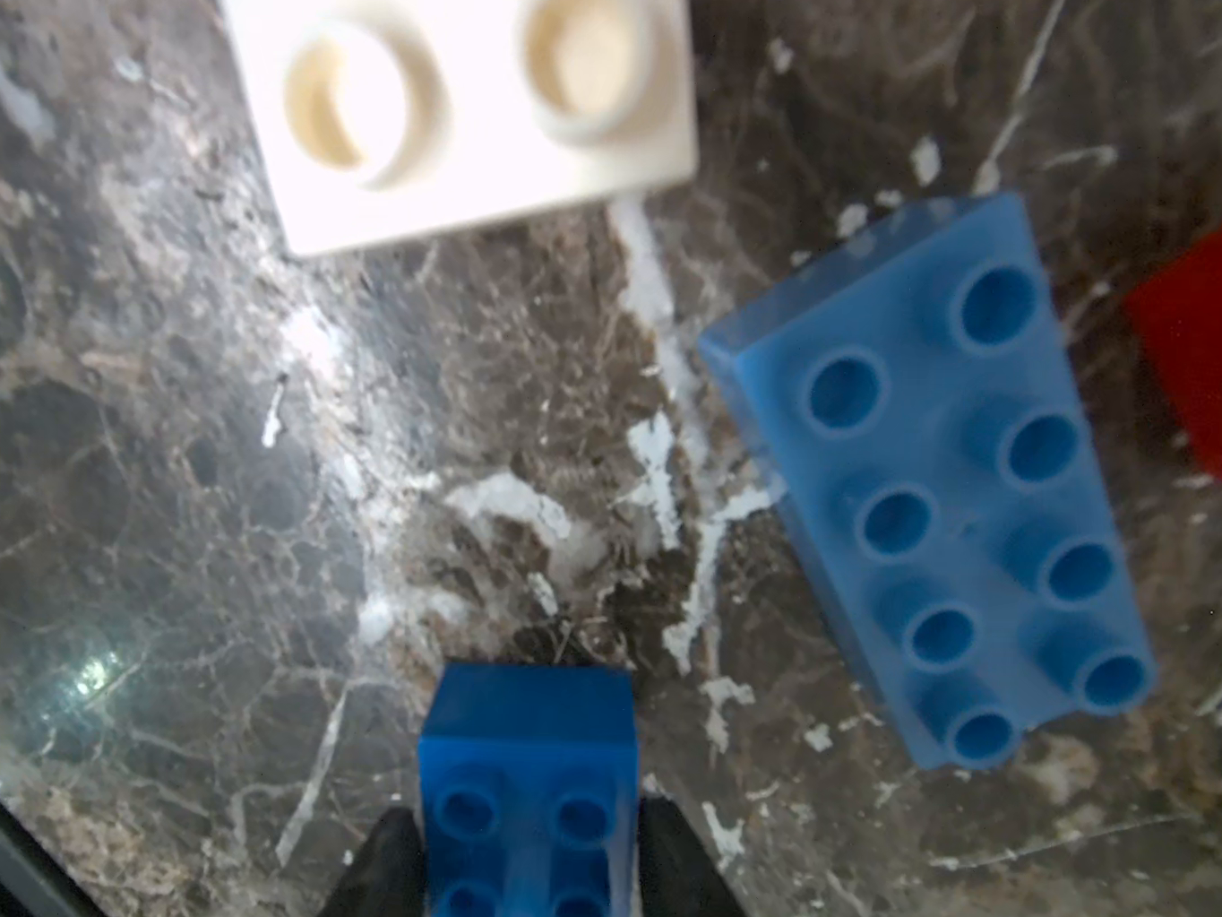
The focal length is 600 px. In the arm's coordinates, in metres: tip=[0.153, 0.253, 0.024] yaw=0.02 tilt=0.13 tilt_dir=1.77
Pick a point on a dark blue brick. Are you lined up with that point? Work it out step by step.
Dark blue brick: pixel (529, 853)
Going straight down, the gripper lands at: (533, 840)
Offset right in the image ≈ -0.001 m
Offset up in the image ≈ 0.004 m
Image right, in the arm's axes = (cos(yaw), sin(yaw)) = (cos(0.02), sin(0.02)) = (1.000, 0.020)
Image up, in the arm's axes = (-sin(yaw), cos(yaw)) = (-0.020, 1.000)
Move = offset right × image right + offset up × image up = -0.001 × (1.000, 0.020) + 0.004 × (-0.020, 1.000) = (-0.001, 0.004) m
Target = tip + move = (0.153, 0.253) + (-0.001, 0.004) = (0.152, 0.257) m
Distance to move = √((-0.001)² + 0.004²) = 0.004 m
Lined up (within 0.02 m)? 0.004 < 0.02, so yes
